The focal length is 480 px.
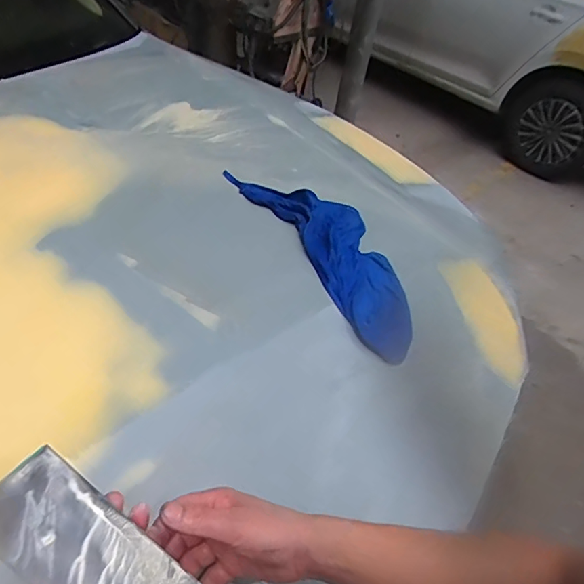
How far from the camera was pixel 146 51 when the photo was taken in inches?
51.65

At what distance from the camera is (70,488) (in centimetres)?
37.5

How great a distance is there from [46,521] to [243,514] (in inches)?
5.91

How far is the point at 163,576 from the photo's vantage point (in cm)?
35.9

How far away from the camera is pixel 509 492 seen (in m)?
1.681

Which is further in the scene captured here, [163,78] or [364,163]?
[163,78]

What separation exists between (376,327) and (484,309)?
1.030 feet

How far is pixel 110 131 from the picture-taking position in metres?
0.959

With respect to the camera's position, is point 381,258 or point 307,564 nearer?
point 307,564

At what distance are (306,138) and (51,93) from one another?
0.572m

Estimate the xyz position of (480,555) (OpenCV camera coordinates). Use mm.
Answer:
(159, 223, 405)

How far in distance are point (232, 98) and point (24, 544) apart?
1156mm

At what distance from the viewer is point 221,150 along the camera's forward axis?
1008mm

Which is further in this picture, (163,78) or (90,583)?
(163,78)

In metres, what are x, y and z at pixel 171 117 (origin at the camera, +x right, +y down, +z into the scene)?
(-0.259, -0.374, 1.029)

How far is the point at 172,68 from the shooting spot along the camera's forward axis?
1.304 metres

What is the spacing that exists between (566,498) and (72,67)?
2.062m

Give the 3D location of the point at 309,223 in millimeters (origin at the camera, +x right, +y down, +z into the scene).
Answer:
(31, -116, 818)

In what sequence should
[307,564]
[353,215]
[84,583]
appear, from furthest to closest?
[353,215]
[307,564]
[84,583]

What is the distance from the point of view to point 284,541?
40.0 centimetres

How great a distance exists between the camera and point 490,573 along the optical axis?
39.8cm

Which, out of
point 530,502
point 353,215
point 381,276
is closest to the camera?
point 381,276

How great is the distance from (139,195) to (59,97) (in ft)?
1.345
